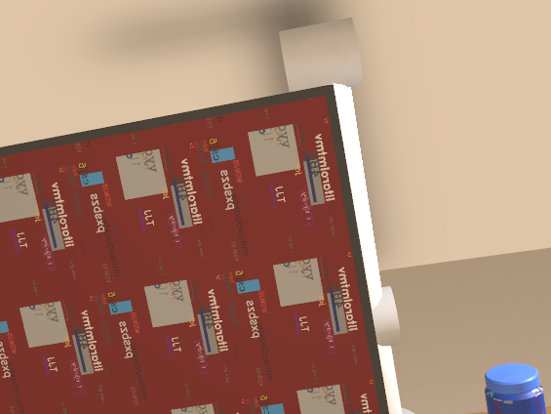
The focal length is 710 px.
what depth is pixel (45, 175) at
Tell me briefly.
About 0.683 m.
From this vantage point, how far off is pixel (287, 366)? Tell me briefly.
I'd estimate 0.692 m.
How far from the camera would you say pixel (206, 278) is? Tell me briefly.
That's 0.686 m.
Find the depth of pixel (312, 286). Tell me briefly.
It's about 0.680 m away.
please estimate depth for pixel (188, 293)
Tell me briefly.
Pixel (188, 293) sits about 0.689 m away.
Camera-to-pixel (308, 113) range? Tell me briefly.
Approximately 0.658 m.
What's the camera depth reading for pixel (61, 287)? Tell me briefly.
Estimated at 0.697 m.
